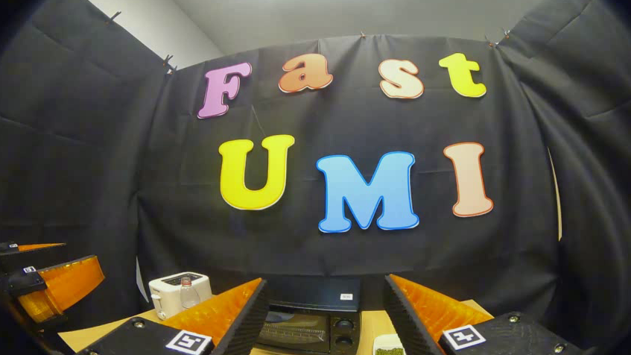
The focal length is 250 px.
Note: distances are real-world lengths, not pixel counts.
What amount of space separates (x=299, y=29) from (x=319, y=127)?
85.67 inches

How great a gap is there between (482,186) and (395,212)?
1.173ft

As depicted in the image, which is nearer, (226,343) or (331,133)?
(226,343)

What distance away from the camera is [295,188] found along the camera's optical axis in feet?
2.84

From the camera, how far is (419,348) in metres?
0.07

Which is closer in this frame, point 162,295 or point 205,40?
point 162,295

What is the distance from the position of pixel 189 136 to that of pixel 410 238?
107.3cm

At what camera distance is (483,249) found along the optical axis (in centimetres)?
67.7

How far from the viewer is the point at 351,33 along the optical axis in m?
2.26

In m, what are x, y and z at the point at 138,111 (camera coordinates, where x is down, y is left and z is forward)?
(-0.431, 1.012, 1.049)

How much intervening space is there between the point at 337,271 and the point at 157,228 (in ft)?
2.77

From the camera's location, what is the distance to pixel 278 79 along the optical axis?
1.03 meters

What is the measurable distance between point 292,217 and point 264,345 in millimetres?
504

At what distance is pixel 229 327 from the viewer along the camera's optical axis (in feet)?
0.27

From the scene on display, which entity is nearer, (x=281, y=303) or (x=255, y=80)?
(x=281, y=303)

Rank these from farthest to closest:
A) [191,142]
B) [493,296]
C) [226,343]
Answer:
[191,142]
[493,296]
[226,343]

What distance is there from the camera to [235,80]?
3.510 feet

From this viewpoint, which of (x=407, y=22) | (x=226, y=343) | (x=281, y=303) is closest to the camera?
(x=226, y=343)

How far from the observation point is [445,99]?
84.4cm

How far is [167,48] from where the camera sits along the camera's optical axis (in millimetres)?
1775

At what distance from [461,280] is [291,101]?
1055 mm

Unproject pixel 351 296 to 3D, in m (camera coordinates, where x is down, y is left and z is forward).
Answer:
(0.331, -0.087, 0.518)

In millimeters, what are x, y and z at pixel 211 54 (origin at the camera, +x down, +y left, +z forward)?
(-1740, 1294, 2412)
